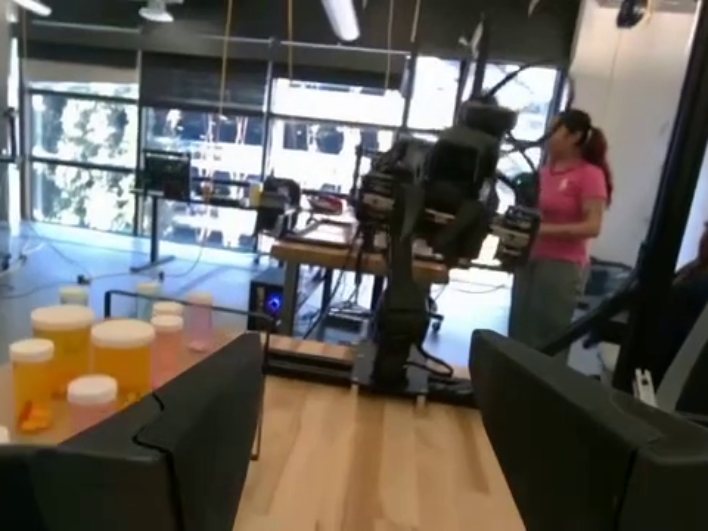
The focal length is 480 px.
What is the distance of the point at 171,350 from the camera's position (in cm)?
41.2

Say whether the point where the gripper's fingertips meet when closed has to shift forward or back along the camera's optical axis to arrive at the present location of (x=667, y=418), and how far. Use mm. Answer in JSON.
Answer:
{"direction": "back", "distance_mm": 42}

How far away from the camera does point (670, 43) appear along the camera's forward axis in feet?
13.123

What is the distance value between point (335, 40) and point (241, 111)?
105.7 centimetres

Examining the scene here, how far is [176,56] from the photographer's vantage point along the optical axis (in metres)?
4.293

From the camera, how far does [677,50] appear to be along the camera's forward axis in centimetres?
400.7

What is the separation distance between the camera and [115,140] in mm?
4396

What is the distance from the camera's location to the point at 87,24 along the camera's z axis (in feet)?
13.972

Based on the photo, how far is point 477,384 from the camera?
0.104m

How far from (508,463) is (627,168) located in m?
4.724

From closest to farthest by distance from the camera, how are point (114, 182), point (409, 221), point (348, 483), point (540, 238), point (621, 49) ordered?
point (409, 221), point (348, 483), point (540, 238), point (621, 49), point (114, 182)

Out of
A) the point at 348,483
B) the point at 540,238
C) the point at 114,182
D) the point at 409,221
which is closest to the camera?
the point at 409,221

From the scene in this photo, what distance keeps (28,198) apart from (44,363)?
203.65 inches

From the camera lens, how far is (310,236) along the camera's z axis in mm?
2380

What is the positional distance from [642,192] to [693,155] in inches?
157.17

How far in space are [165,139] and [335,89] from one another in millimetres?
1653

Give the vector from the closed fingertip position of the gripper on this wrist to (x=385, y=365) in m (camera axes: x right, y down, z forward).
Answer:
(0.048, 0.144, 0.680)

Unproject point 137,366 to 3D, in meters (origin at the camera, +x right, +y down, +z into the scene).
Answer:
(-0.160, 0.075, 0.342)

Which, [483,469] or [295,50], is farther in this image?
[295,50]

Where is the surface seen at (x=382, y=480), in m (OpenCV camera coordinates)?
(0.033, 0.255, 0.567)

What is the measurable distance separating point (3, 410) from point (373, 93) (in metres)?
4.329

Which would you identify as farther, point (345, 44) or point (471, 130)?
point (345, 44)

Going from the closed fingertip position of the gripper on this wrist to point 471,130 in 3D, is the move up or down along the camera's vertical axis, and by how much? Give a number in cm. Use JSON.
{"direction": "up", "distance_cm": 16.4}

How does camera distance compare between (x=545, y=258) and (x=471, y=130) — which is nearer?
(x=471, y=130)

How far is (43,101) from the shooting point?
434.7 centimetres

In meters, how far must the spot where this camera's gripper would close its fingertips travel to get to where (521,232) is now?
0.424

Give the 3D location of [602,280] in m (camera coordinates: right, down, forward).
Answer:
(2.184, 0.138, 4.352)
